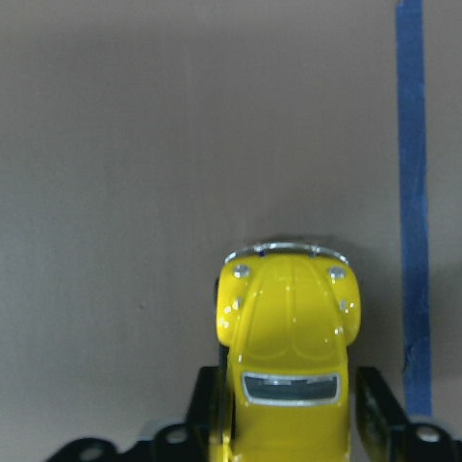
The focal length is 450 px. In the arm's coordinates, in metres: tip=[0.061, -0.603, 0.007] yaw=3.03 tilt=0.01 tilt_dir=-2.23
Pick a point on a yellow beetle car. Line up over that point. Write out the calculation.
Yellow beetle car: at (287, 297)
Spot straight below the gripper: (287, 392)
Offset right in the image ≈ 0.000 m
Offset up in the image ≈ 0.038 m
Image right, in the arm's axes = (cos(yaw), sin(yaw)) = (cos(3.03), sin(3.03)) = (-0.994, 0.111)
Image up, in the arm's axes = (-sin(yaw), cos(yaw)) = (-0.111, -0.994)
Move = offset right × image right + offset up × image up = 0.000 × (-0.994, 0.111) + 0.038 × (-0.111, -0.994) = (-0.004, -0.038) m
Target = tip + move = (0.061, -0.603) + (-0.004, -0.038) = (0.057, -0.641) m
Length of the move = √((-0.004)² + (-0.038)²) = 0.038 m
Lined up before moving (within 0.02 m)? 0.038 ≥ 0.02, so no
